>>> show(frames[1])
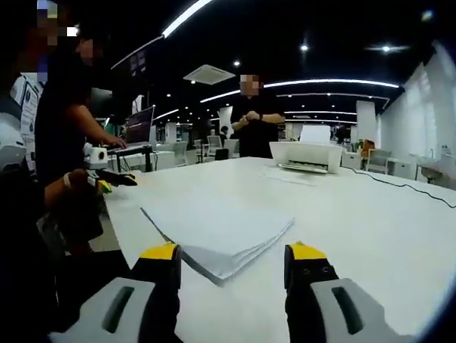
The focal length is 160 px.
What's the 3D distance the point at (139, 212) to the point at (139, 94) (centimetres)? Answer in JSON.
{"answer_cm": 90.7}
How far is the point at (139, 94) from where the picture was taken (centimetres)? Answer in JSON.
{"answer_cm": 85.7}
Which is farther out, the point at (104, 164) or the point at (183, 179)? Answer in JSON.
{"answer": "point at (183, 179)"}
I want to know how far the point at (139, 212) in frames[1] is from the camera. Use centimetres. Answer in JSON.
{"answer_cm": 32.0}
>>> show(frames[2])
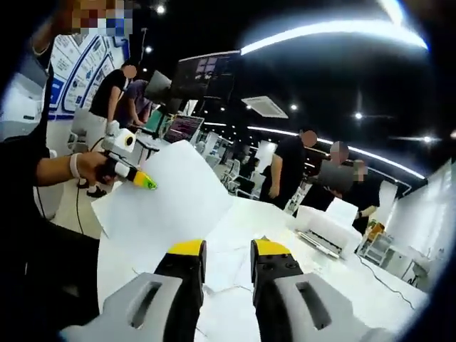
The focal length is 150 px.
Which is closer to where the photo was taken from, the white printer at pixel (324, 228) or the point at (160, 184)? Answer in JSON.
{"answer": "point at (160, 184)"}
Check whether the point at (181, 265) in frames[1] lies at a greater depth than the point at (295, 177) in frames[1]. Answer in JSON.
{"answer": false}
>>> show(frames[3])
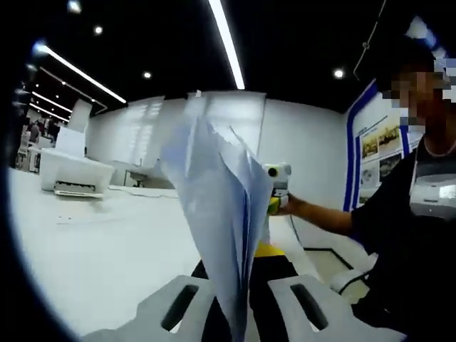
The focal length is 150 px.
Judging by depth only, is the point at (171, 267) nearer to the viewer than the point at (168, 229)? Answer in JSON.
{"answer": true}
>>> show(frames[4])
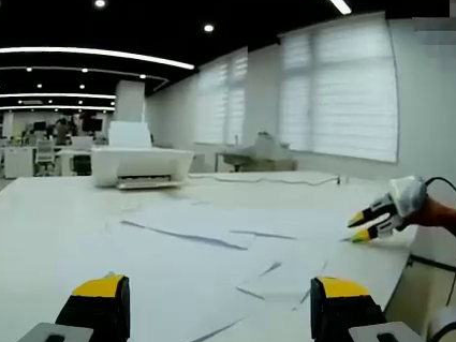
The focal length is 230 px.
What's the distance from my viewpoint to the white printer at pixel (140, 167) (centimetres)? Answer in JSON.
{"answer_cm": 86.8}
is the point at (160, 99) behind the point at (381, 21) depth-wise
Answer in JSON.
{"answer": true}
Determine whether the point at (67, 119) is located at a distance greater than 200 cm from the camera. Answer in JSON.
{"answer": true}
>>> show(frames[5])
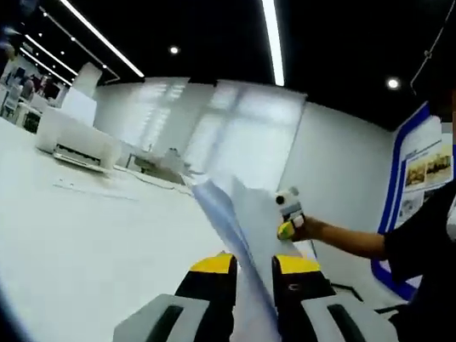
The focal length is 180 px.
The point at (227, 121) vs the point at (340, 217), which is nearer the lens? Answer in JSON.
{"answer": "point at (340, 217)"}
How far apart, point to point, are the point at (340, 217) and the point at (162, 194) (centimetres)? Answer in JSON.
{"answer_cm": 219.9}
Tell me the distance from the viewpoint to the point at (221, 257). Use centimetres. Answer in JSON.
{"answer_cm": 10.3}
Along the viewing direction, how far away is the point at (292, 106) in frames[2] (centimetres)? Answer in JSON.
{"answer_cm": 299.7}
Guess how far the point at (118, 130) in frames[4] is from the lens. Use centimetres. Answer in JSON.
{"answer_cm": 104.8}
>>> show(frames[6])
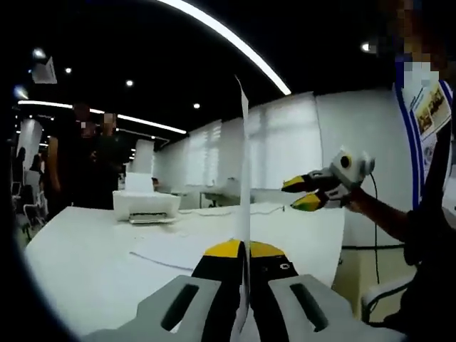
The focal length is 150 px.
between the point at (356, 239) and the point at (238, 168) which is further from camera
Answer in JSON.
{"answer": "point at (238, 168)"}
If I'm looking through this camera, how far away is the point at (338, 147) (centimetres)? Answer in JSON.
{"answer_cm": 195.5}
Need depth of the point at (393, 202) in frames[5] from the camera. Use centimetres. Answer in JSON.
{"answer_cm": 150.1}
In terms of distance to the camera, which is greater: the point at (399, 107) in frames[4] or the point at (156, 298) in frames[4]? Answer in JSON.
{"answer": "point at (399, 107) in frames[4]"}
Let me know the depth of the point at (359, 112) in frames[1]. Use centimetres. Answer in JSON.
{"answer_cm": 365.7}
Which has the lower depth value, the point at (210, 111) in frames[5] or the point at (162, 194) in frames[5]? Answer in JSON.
{"answer": "point at (162, 194) in frames[5]"}
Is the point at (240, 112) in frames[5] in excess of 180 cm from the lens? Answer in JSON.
{"answer": true}
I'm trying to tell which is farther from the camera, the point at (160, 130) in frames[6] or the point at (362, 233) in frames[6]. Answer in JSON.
{"answer": "point at (160, 130) in frames[6]"}
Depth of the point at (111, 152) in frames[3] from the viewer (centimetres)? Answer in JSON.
{"answer_cm": 307.8}
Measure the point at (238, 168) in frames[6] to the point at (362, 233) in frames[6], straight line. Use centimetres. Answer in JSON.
{"answer_cm": 269.7}
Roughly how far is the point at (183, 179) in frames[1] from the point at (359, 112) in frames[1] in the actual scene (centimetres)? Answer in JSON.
{"answer_cm": 578.8}
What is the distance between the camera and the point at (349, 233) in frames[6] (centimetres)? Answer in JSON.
{"answer_cm": 172.0}
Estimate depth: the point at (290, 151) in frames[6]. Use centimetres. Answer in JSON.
{"answer_cm": 254.9}
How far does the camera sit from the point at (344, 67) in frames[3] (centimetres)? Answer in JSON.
{"answer_cm": 149.6}
